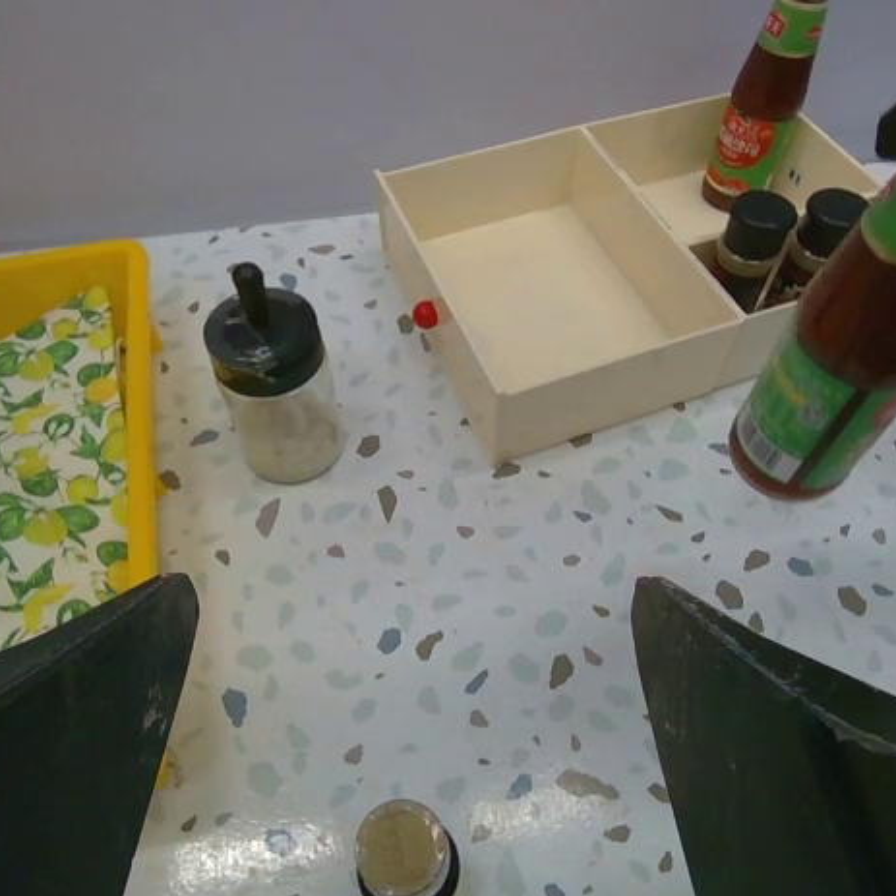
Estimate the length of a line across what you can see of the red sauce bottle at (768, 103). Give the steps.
Actual size ≈ 5.1 cm
Edges: (732, 91), (798, 113)
Size in pixels = √((798 - 732)² + (113 - 91)²) = 70 px
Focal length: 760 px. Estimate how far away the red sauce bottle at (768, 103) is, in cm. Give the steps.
Distance = focal length · actual size / size in pixels = 760 · 5.1 / 70 = 55.4 cm
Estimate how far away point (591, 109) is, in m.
0.624
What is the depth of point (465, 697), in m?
0.405
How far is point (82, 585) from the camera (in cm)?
41.1
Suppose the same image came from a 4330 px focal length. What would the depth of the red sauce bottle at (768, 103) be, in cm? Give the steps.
Distance = focal length · actual size / size in pixels = 4330 · 5.1 / 70 = 315.5 cm
